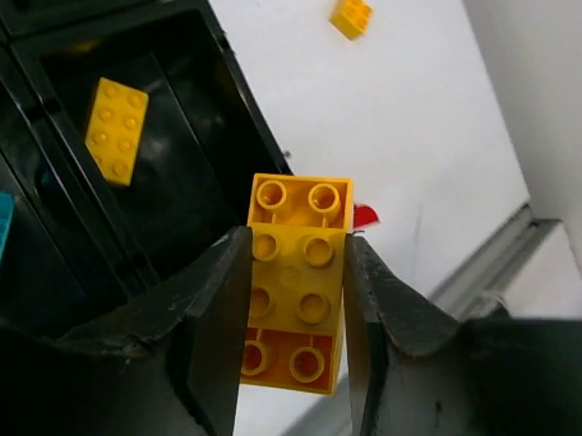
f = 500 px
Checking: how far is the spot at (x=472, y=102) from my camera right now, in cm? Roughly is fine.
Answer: 60
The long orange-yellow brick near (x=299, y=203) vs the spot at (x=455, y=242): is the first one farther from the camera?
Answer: No.
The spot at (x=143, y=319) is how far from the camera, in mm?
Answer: 84
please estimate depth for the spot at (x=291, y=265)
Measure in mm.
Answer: 149
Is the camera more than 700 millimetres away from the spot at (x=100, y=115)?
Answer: No.
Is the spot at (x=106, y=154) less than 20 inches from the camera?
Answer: Yes.
